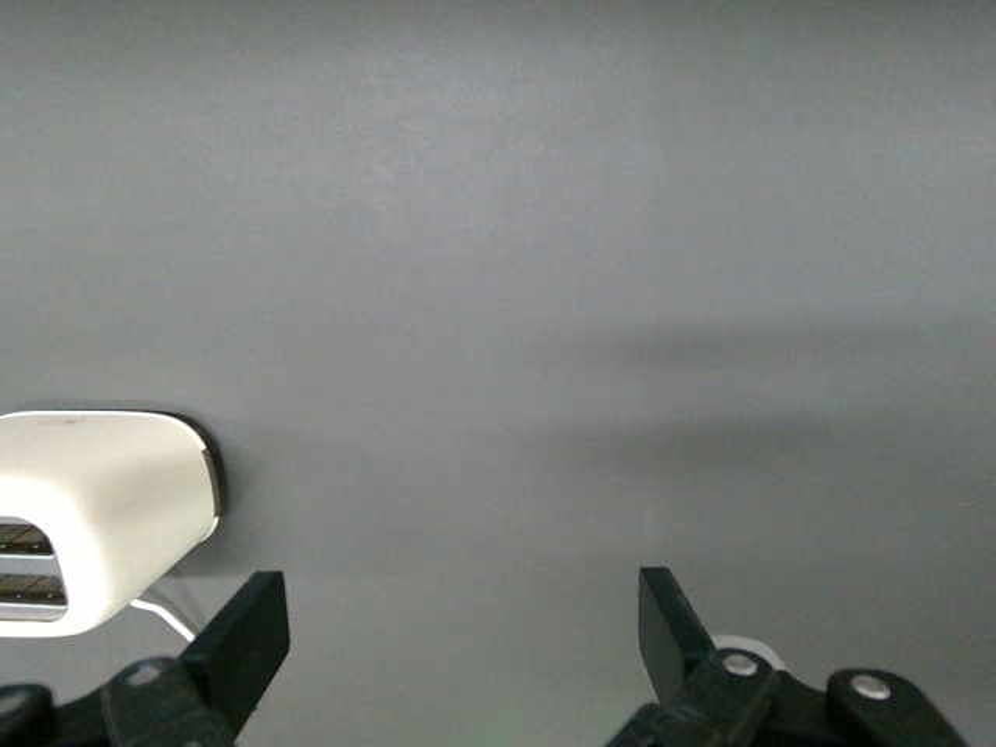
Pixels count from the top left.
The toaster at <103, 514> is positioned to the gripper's left.
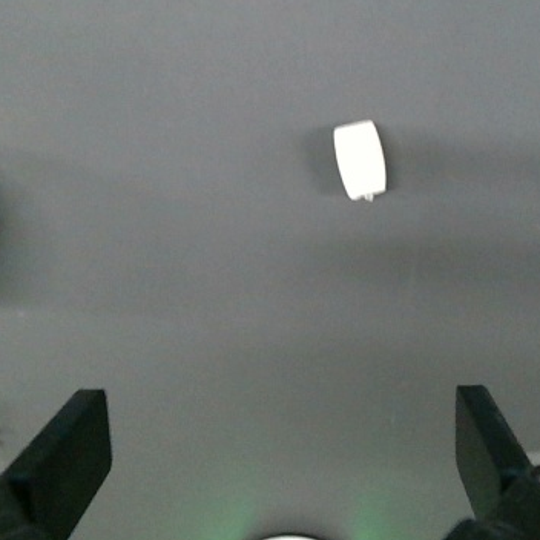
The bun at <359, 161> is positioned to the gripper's right.
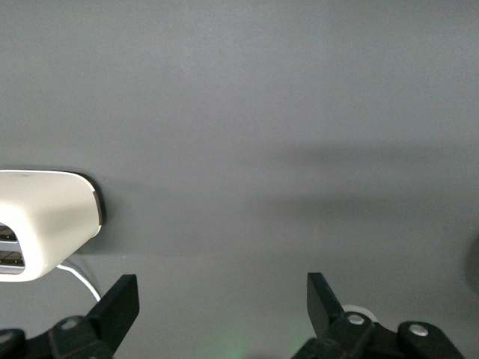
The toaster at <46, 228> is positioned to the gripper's left.
